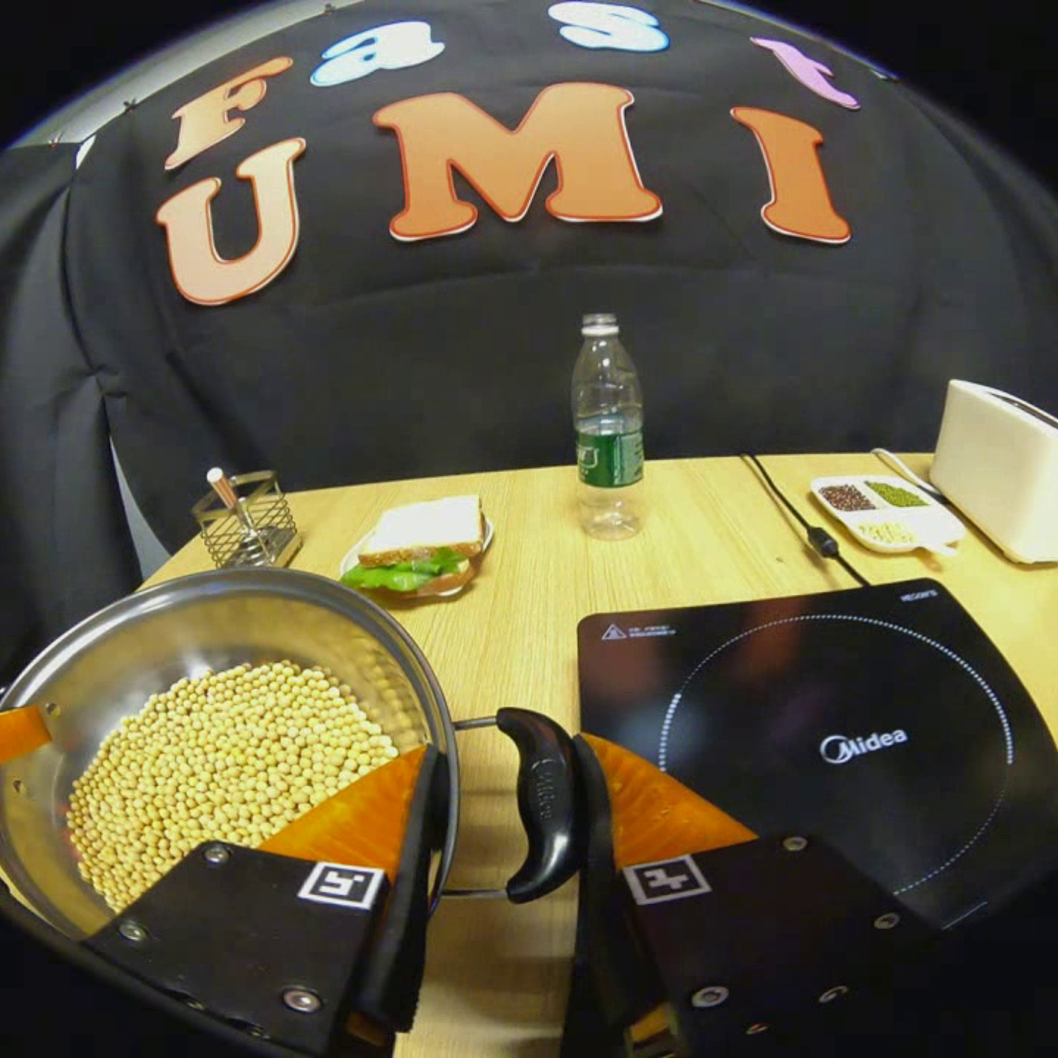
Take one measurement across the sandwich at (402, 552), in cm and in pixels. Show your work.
Real size ≈ 12.4 cm
Edge pixels: (357, 561), (484, 538)
Size in the image = √((484 − 357)² + (561 − 538)²) = 129 px
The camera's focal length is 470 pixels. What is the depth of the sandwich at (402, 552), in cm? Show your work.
Distance from the camera = focal length × real size ÷ size in the image = 470 × 12.4 ÷ 129 = 45.2 cm
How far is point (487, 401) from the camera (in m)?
0.642
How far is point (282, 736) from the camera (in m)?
0.217
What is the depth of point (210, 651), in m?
0.252
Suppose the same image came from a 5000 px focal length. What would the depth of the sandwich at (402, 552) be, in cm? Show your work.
Distance from the camera = focal length × real size ÷ size in the image = 5000 × 12.4 ÷ 129 = 480.6 cm
